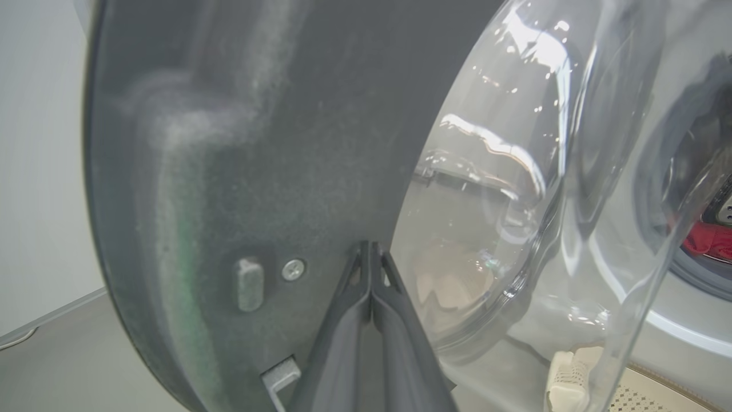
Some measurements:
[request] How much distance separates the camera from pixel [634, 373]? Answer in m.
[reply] approximately 0.405 m
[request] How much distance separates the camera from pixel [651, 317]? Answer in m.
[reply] approximately 0.371 m
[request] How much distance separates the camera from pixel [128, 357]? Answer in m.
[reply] approximately 0.425 m
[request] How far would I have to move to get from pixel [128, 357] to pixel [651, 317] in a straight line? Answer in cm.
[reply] approximately 78.2 cm
